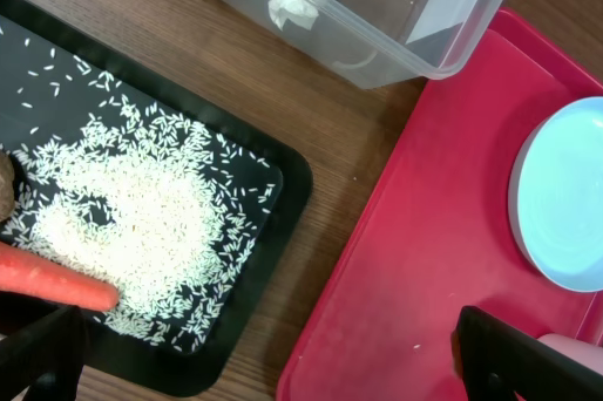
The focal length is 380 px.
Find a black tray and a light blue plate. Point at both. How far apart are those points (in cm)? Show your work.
Black tray: at (177, 373), depth ~ 28.5 cm
Light blue plate: at (576, 197), depth ~ 37.4 cm
Difference in the image plane ~ 39.6 cm
Depth difference = 37.4 - 28.5 = 8.9 cm
Straight-line distance = sqrt(difference in the image plane**2 + depth difference**2) = sqrt(39.6**2 + 8.9**2) = 40.6 cm
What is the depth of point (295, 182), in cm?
30.4
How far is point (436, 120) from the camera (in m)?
0.335
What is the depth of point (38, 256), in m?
0.258
